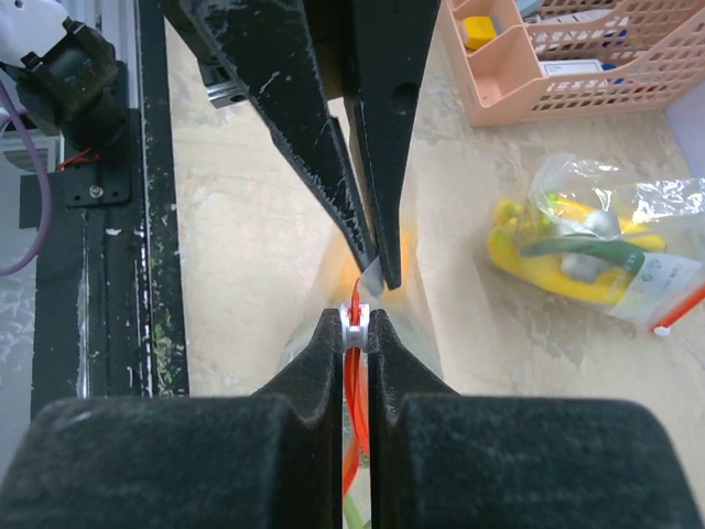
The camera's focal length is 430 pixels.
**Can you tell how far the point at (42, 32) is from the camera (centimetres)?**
Roughly 36.7 centimetres.

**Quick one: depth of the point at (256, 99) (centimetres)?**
Roughly 10.2 centimetres.

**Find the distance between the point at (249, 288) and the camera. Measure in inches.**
Roughly 19.2 inches.

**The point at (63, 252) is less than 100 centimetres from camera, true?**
Yep.

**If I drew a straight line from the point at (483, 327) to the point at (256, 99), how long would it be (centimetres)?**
Roughly 45.0 centimetres.

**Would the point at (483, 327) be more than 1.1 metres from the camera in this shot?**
Nope.

